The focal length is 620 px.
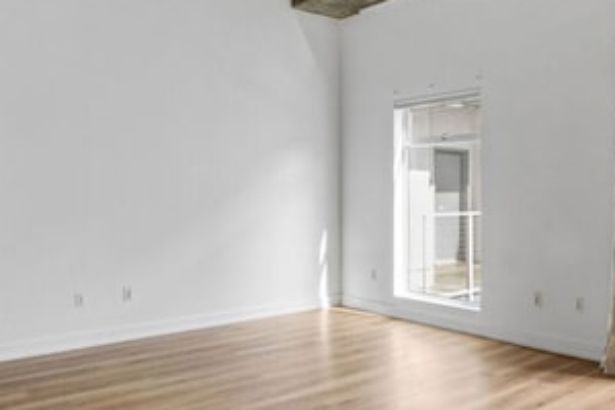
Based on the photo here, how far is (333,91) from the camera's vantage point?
7131 mm

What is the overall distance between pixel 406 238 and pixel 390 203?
1.40 feet

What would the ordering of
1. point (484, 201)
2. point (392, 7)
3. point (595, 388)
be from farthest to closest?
point (392, 7), point (484, 201), point (595, 388)

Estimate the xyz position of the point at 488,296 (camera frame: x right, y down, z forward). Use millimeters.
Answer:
(1652, 827, 5419)

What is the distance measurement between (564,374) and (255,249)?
11.2ft

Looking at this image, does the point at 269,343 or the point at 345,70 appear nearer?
the point at 269,343

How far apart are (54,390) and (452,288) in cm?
404

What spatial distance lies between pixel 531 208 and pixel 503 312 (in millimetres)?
983

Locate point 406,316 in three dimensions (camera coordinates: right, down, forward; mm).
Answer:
(1050, 1152, 6338)

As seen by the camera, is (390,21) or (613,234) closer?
(613,234)

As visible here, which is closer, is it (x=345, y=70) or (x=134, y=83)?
(x=134, y=83)

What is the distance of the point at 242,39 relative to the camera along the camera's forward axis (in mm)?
6485

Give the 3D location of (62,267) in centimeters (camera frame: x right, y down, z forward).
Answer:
(-196, 51, 563)

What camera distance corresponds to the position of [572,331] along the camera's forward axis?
184 inches

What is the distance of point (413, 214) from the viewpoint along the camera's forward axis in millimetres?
6725

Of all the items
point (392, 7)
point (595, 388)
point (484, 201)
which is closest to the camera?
point (595, 388)

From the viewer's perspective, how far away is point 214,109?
6.33 m

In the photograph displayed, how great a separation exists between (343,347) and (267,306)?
156cm

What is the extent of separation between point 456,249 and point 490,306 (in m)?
1.52

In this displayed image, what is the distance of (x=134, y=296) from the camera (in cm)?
594

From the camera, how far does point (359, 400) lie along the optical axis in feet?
12.9

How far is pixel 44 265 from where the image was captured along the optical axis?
555 cm

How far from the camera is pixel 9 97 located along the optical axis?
5.42 m
